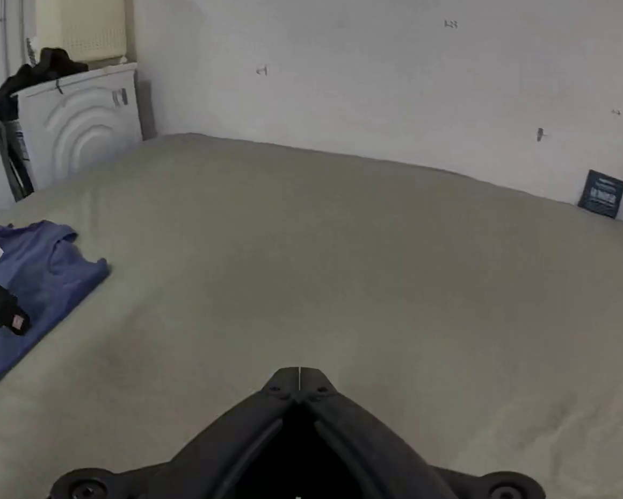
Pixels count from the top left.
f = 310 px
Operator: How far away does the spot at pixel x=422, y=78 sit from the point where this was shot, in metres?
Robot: approx. 0.821 metres
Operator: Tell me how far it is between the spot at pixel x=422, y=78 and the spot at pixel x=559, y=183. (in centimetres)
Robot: approx. 58.8 centimetres
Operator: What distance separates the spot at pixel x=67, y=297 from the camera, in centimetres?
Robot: approx. 36.0 centimetres
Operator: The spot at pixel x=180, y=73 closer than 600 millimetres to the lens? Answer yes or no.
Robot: no
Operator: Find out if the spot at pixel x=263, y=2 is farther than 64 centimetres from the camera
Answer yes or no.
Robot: yes
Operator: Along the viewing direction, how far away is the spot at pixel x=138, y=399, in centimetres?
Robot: approx. 26.8 centimetres
